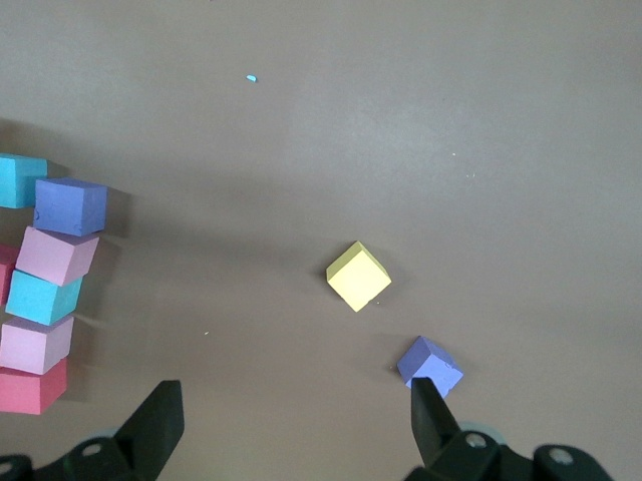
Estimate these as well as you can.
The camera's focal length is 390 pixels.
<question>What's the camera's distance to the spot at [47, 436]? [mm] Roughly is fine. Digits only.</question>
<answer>614</answer>
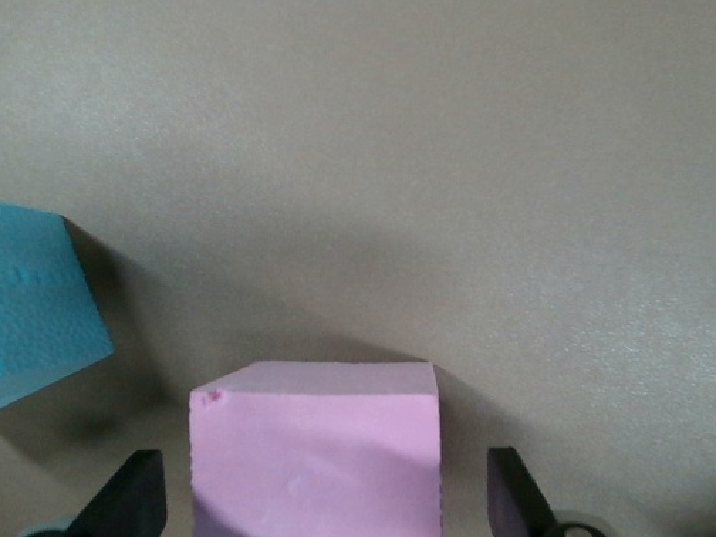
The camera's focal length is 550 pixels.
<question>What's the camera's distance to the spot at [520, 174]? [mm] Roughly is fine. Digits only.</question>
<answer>192</answer>
